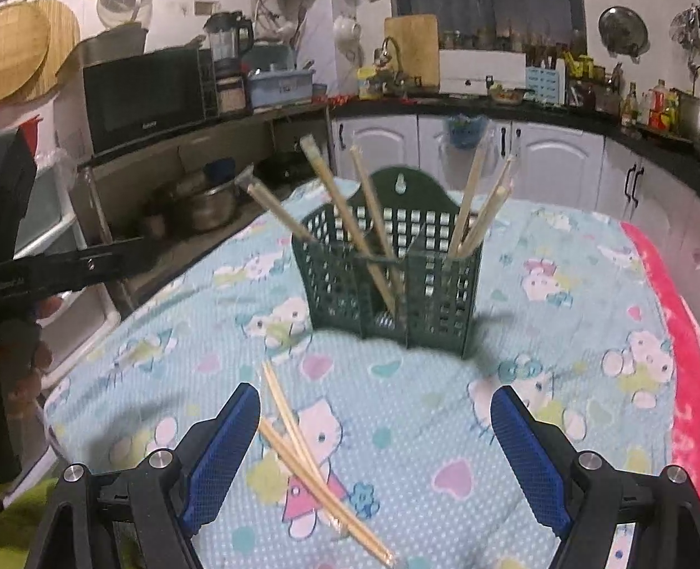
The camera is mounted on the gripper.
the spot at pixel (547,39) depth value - 128.5 centimetres
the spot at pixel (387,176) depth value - 33.1 centimetres
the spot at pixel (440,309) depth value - 30.1 centimetres
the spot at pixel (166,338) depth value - 38.9 centimetres
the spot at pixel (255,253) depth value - 56.4 centimetres
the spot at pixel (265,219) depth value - 70.5 centimetres
